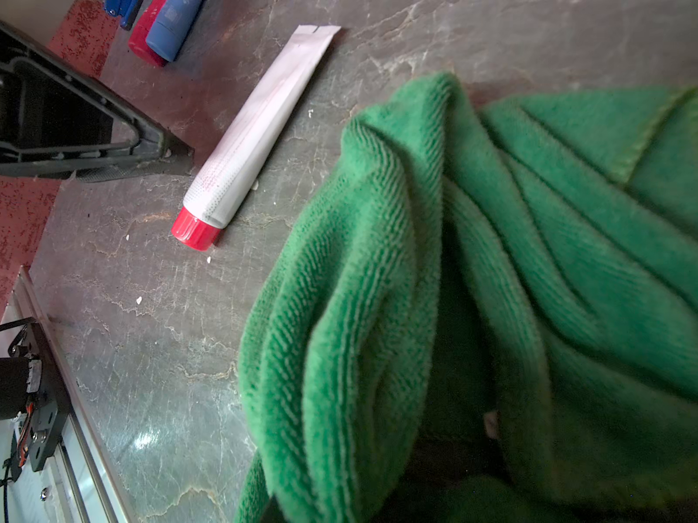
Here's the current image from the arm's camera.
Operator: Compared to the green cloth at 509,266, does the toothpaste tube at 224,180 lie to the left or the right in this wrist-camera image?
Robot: left
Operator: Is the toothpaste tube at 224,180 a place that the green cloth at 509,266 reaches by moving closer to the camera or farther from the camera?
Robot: farther
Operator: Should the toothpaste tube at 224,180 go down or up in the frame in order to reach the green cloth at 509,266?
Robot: down
